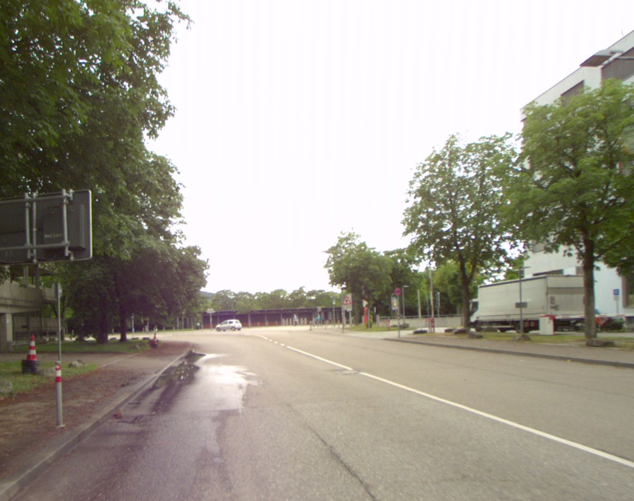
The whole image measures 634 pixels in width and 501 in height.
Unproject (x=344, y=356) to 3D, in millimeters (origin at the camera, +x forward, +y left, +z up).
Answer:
(17500, -977, -4294)

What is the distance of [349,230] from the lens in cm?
5053

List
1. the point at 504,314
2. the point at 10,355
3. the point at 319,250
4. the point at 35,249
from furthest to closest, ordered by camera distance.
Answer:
1. the point at 319,250
2. the point at 504,314
3. the point at 10,355
4. the point at 35,249

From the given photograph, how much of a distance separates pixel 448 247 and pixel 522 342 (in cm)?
1008

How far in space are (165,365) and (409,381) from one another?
1027 cm

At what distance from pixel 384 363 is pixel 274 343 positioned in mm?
13897

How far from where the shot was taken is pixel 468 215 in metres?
29.0

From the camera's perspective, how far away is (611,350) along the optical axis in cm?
1536

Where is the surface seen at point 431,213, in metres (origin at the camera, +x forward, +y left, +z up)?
(27.92, -6.24, 1.92)

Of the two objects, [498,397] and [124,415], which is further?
[498,397]

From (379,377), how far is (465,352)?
7.11 meters

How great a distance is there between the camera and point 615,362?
493 inches

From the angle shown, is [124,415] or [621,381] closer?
[124,415]

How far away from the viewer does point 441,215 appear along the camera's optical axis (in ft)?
84.2

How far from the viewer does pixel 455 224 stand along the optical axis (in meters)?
25.4

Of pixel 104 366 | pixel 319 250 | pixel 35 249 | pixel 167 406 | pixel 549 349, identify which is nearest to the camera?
pixel 35 249

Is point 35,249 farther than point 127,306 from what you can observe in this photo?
No

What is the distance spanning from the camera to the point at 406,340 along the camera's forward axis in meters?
24.0

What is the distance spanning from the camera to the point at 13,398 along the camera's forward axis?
766 cm

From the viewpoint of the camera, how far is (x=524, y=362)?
45.6ft

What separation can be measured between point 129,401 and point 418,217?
21.7 meters

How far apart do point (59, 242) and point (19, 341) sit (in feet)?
72.2

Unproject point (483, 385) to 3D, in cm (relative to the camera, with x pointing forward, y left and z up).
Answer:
(999, -351, -300)
